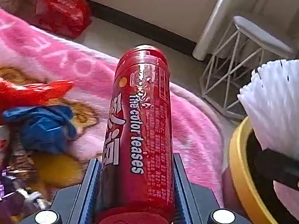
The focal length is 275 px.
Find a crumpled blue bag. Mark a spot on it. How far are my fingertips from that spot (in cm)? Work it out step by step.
Where the fingertips would meet: pixel (130, 172), depth ≈ 13.1 cm
Crumpled blue bag: pixel (46, 125), depth ≈ 25.5 cm
Ahead = object depth − fingertip depth = 25.5 − 13.1 = 12.4 cm
Right of the fingertips ≈ -8.1 cm
Down from the fingertips ≈ -1.2 cm
Distance = √(ahead² + right² + down²) = √(12.4² + (-8.1)² + (-1.2)²) = 14.9 cm
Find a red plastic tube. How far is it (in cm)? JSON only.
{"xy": [137, 147], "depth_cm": 9.8}
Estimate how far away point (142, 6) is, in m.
1.54
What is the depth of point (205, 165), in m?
0.32
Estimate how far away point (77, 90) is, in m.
0.35
